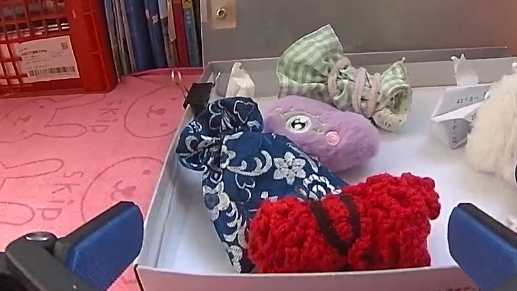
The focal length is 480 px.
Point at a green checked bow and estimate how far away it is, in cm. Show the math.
Location: (316, 70)
Opposite edges: (283, 54), (411, 94)
Span in pixels = √((411 - 283)² + (94 - 54)²) = 134 px
Physical span ≈ 9.5 cm
Distance from the camera = focal length × physical span / span in pixels = 480 × 9.5 / 134 = 34.0 cm
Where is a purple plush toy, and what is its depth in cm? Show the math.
Location: (341, 139)
Opposite edges: (278, 101), (370, 157)
Span in pixels = √((370 - 278)² + (157 - 101)²) = 108 px
Physical span ≈ 6.9 cm
Distance from the camera = focal length × physical span / span in pixels = 480 × 6.9 / 108 = 30.7 cm
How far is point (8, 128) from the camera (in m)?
0.370
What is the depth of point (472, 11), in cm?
39.4
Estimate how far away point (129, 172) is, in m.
0.311
